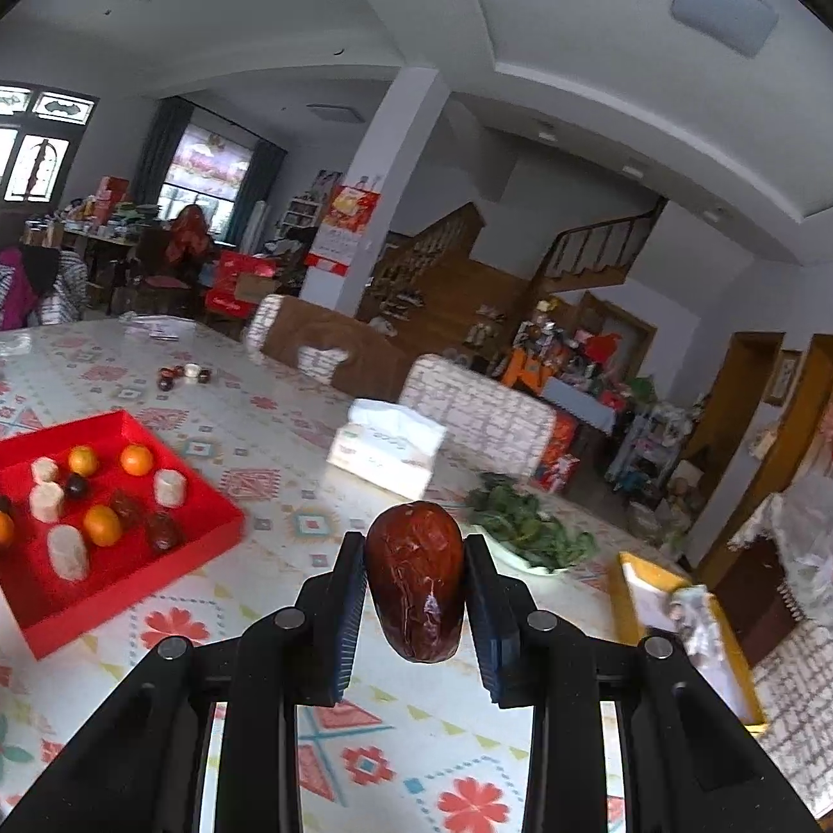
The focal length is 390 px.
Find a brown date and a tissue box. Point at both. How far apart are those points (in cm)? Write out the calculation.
Brown date: at (414, 542), depth ≈ 9.9 cm
Tissue box: at (382, 458), depth ≈ 52.8 cm
Gap across the image ≈ 3.8 cm
Depth gap = 52.8 - 9.9 = 42.9 cm
Total distance = sqrt(gap across the image^2 + depth gap^2) = sqrt(3.8^2 + 42.9^2) = 43.1 cm
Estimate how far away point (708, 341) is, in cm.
339.3
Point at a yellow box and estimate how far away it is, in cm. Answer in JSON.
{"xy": [631, 632], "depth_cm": 37.7}
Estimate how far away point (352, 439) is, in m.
0.527
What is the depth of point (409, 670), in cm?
28.6
